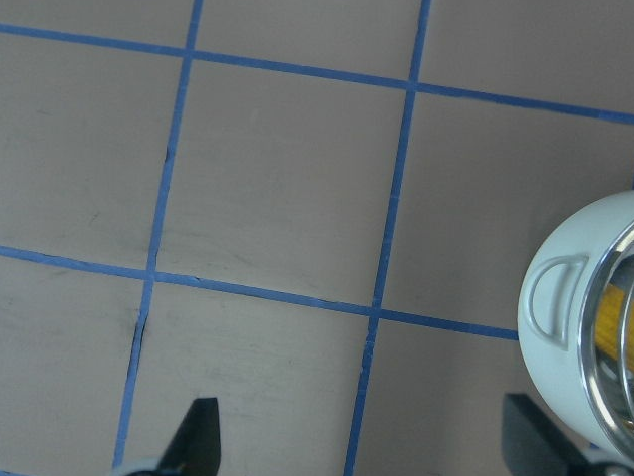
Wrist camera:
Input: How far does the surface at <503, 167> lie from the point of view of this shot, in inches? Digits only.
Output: 19
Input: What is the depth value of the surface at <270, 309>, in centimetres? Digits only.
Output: 48
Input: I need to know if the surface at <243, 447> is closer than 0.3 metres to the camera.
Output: No
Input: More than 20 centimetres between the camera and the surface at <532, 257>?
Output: Yes
